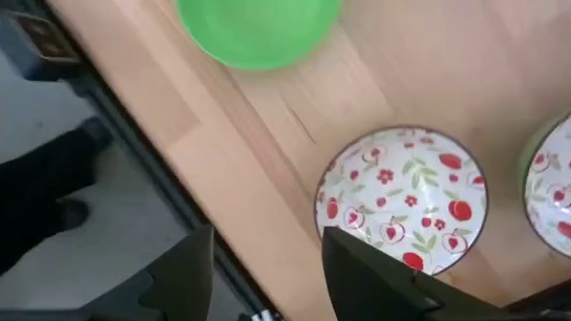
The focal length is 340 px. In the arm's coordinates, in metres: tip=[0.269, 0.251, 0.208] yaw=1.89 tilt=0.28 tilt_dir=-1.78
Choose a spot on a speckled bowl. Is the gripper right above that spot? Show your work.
Speckled bowl: at (402, 193)
Going straight down, the gripper lands at: (307, 162)
Error right in the image ≈ 0.075 m
Error up in the image ≈ -0.018 m
Image right, in the arm's axes = (cos(yaw), sin(yaw)) = (cos(1.89), sin(1.89)) = (-0.314, 0.949)
Image up, in the arm's axes = (-sin(yaw), cos(yaw)) = (-0.949, -0.314)
Move = error right × image right + error up × image up = 0.075 × (-0.314, 0.949) + (-0.018) × (-0.949, -0.314) = (-0.006, 0.077) m
Goal = tip + move = (0.269, 0.251) + (-0.006, 0.077) = (0.263, 0.328) m
Distance to move = √((-0.006)² + 0.077²) = 0.077 m
Lined up (within 0.02 m)? 0.077 ≥ 0.02, so no
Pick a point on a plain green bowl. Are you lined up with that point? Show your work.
Plain green bowl: at (255, 33)
Going straight down, the gripper lands at: (307, 162)
Error right in the image ≈ -0.045 m
Error up in the image ≈ 0.106 m
Image right, in the arm's axes = (cos(yaw), sin(yaw)) = (cos(1.89), sin(1.89)) = (-0.314, 0.949)
Image up, in the arm's axes = (-sin(yaw), cos(yaw)) = (-0.949, -0.314)
Move = error right × image right + error up × image up = -0.045 × (-0.314, 0.949) + 0.106 × (-0.949, -0.314) = (-0.086, -0.076) m
Goal = tip + move = (0.269, 0.251) + (-0.086, -0.076) = (0.183, 0.175) m
Distance to move = √((-0.086)² + (-0.076)²) = 0.115 m
Lined up (within 0.02 m)? 0.115 ≥ 0.02, so no
